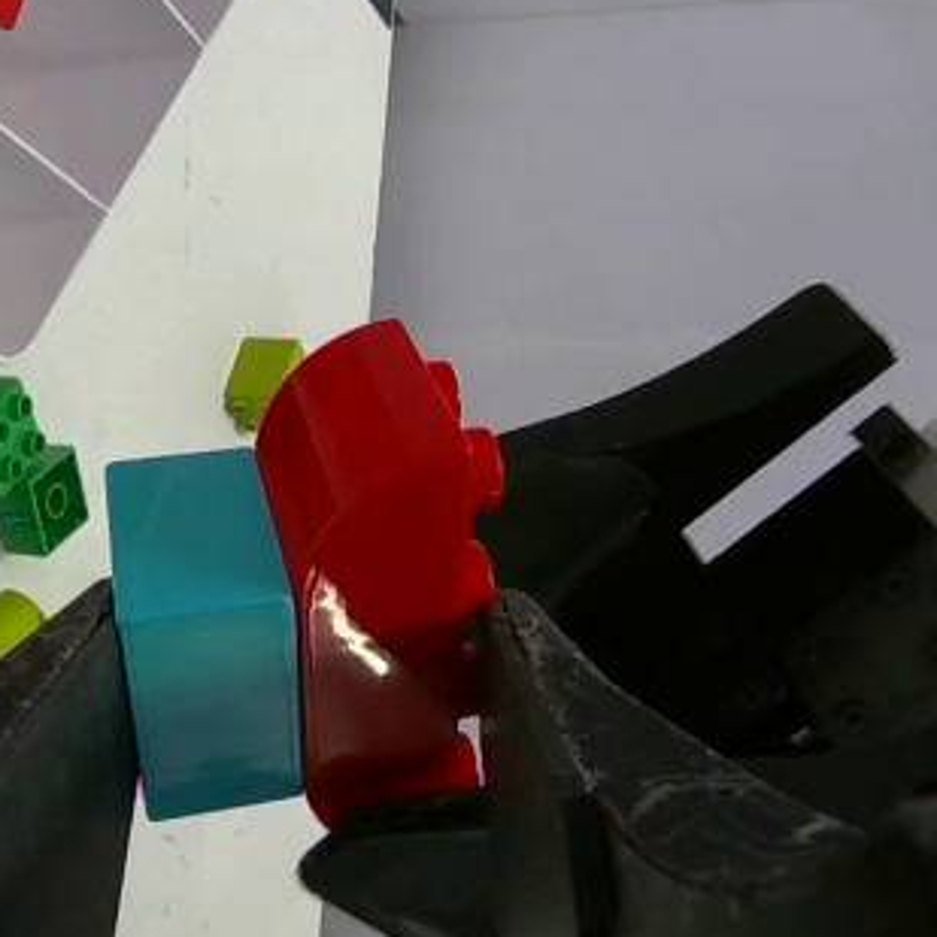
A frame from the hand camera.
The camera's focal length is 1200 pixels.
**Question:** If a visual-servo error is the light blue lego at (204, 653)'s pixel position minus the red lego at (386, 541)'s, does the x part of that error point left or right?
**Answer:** left

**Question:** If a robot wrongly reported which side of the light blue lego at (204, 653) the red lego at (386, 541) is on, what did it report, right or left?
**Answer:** left

